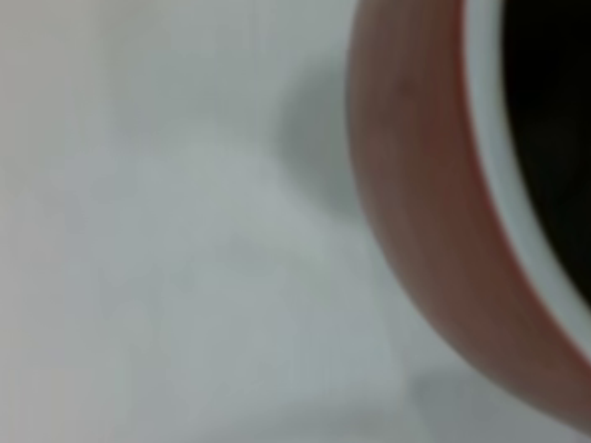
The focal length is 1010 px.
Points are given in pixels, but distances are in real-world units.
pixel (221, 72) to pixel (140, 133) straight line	2 cm
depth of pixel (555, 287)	10 cm
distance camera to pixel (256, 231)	19 cm
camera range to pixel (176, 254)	19 cm
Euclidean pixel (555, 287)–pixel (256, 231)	9 cm
